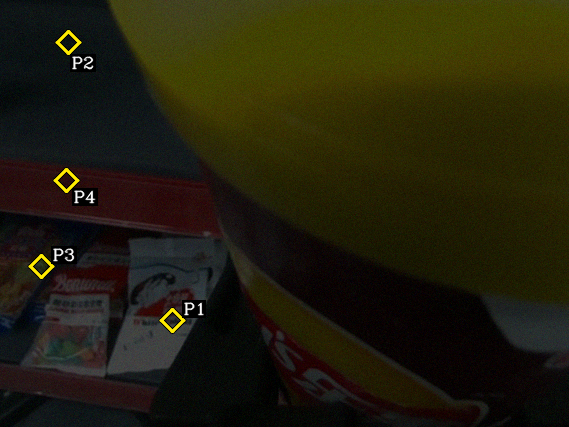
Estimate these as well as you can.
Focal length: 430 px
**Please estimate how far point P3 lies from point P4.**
50.7 centimetres

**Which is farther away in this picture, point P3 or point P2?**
point P3

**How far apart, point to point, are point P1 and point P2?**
39.2 centimetres

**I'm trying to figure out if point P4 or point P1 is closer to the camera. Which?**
point P4

